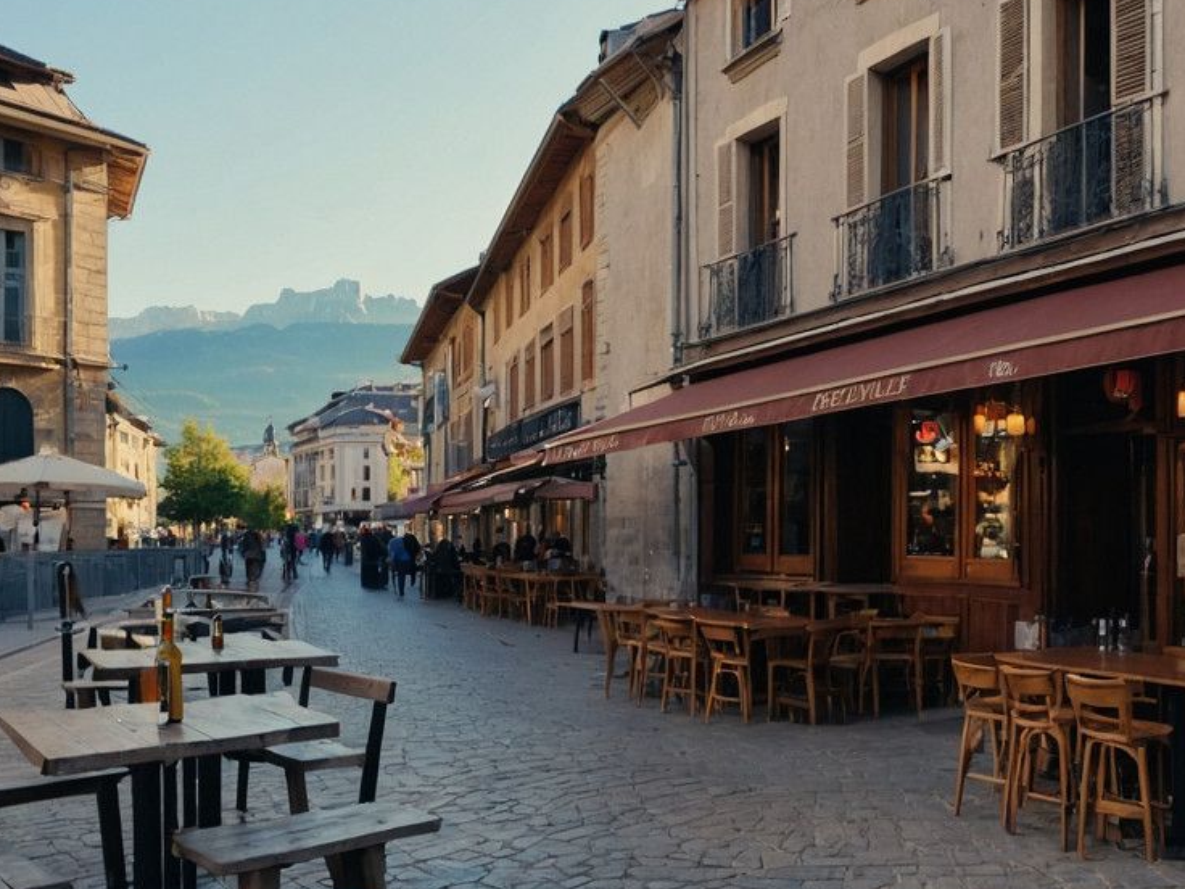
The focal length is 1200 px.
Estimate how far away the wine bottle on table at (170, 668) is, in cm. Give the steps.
Endpoints: (167, 612), (172, 725)
Real size ≈ 37.9 cm
Size in the image = √((172 − 167)² + (725 − 612)²) = 113 px
Distance from the camera = focal length × real size / size in the image = 1200 × 37.9 / 113 = 402.5 cm
